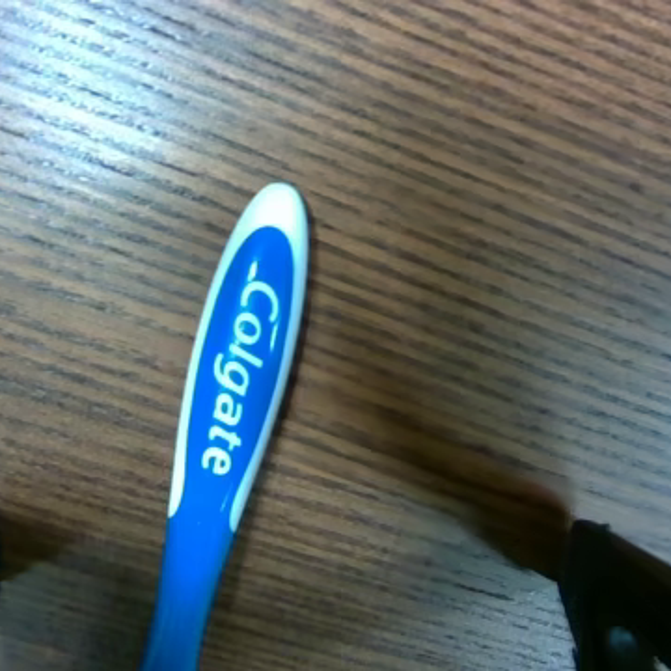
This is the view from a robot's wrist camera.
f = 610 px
The alignment correction needed for the blue toothbrush handle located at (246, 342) in the gripper's frame is 0.4 cm to the left and 3.6 cm up.
